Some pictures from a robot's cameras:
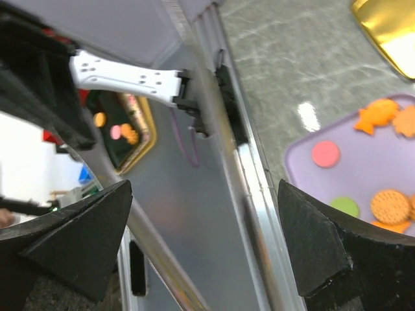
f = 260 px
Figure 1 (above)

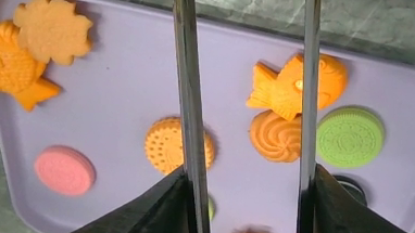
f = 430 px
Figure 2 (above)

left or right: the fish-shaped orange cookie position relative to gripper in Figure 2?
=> Left
